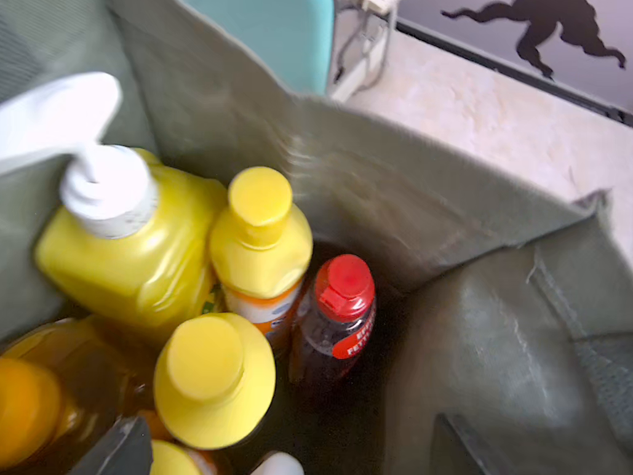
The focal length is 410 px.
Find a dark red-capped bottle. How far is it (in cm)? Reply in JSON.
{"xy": [338, 307], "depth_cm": 20.4}
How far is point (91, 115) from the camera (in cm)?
13.6
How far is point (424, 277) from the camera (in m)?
0.21
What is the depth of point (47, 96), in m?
0.13
